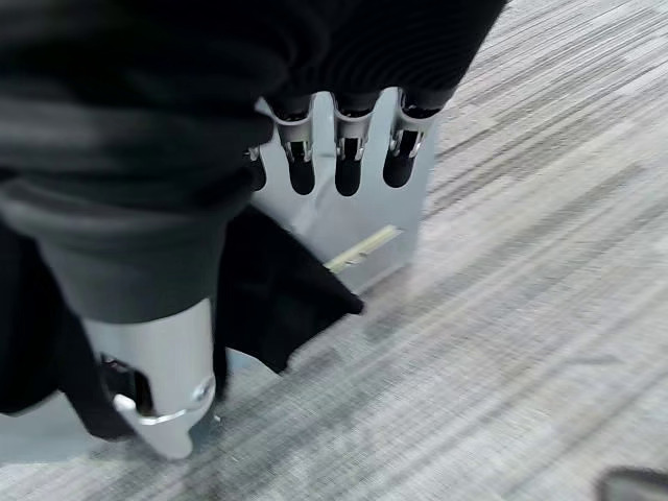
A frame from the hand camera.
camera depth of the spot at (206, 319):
0.085 m
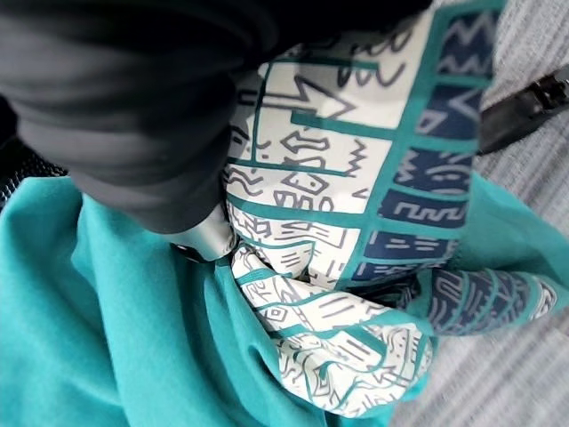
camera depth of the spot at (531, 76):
0.403 m
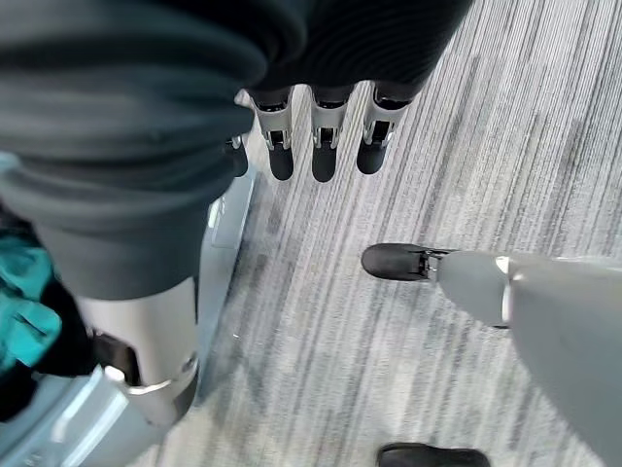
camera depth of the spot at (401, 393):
0.538 m
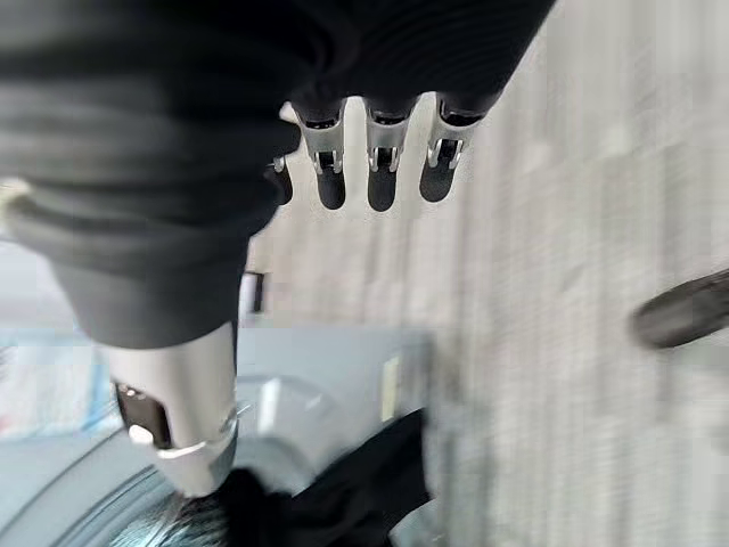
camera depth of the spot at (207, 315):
0.068 m
